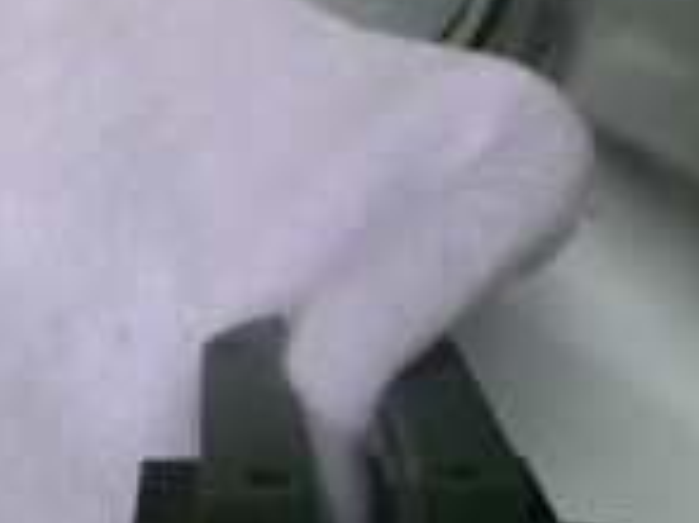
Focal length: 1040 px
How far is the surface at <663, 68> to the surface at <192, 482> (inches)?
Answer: Approx. 3.6 in
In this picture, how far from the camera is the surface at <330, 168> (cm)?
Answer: Approx. 10.8 cm
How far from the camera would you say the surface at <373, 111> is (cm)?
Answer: Approx. 11.2 cm
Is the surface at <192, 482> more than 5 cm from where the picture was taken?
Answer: Yes
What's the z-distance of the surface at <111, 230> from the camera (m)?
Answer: Approx. 0.108 m
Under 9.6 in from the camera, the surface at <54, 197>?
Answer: Yes
